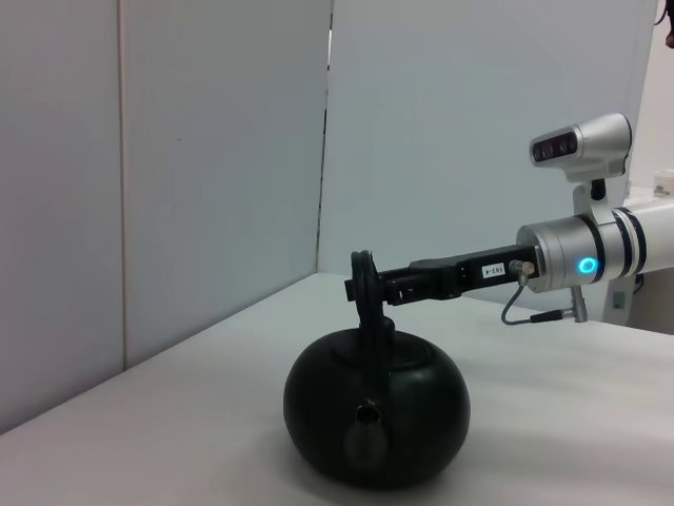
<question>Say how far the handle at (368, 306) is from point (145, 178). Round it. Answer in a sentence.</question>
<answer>It comes to 28 cm.</answer>
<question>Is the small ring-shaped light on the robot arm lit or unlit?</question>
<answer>Lit, glowing blue</answer>
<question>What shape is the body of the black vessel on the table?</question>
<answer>Round, like a slightly flattened ball</answer>
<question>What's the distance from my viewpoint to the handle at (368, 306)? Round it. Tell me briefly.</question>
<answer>Around 41 cm.</answer>
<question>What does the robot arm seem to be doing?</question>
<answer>Gripping a teapot by its handle</answer>
